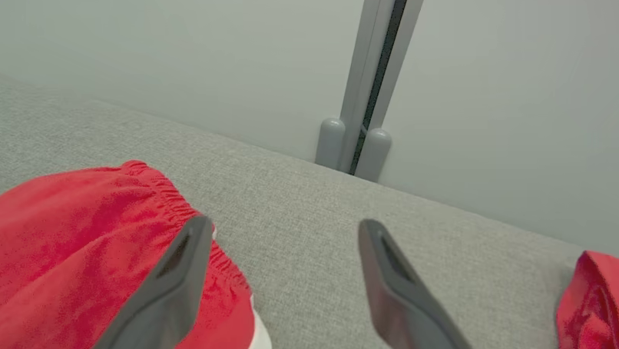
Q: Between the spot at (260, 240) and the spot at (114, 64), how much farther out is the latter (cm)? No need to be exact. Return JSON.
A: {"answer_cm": 43}
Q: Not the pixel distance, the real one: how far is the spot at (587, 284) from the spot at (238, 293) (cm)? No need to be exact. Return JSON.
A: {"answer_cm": 22}
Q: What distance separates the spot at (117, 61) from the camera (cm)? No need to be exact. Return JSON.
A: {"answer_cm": 66}
